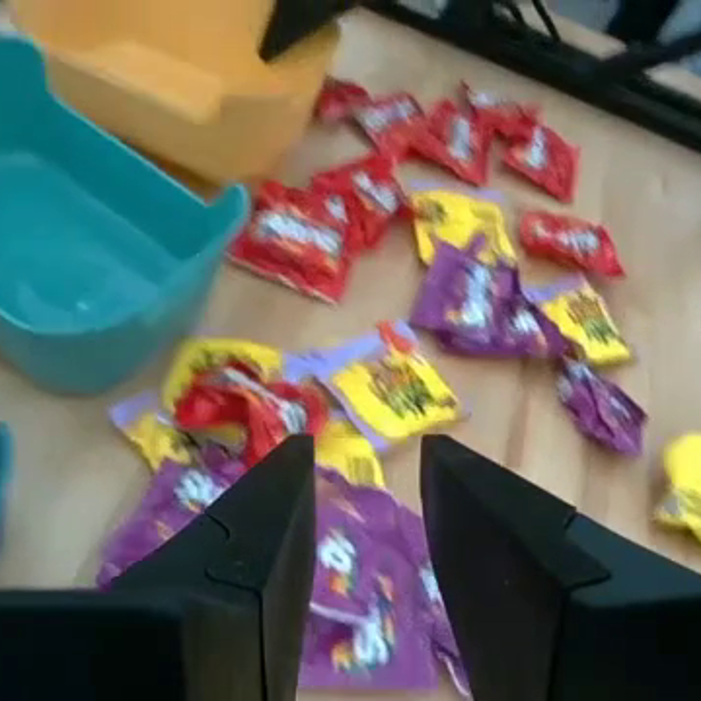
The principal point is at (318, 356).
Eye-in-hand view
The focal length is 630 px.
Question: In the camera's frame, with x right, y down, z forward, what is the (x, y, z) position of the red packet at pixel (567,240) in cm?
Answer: 19.3, -9.1, 48.9

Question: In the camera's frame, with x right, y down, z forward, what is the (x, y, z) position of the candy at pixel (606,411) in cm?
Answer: 18.1, 3.4, 39.7

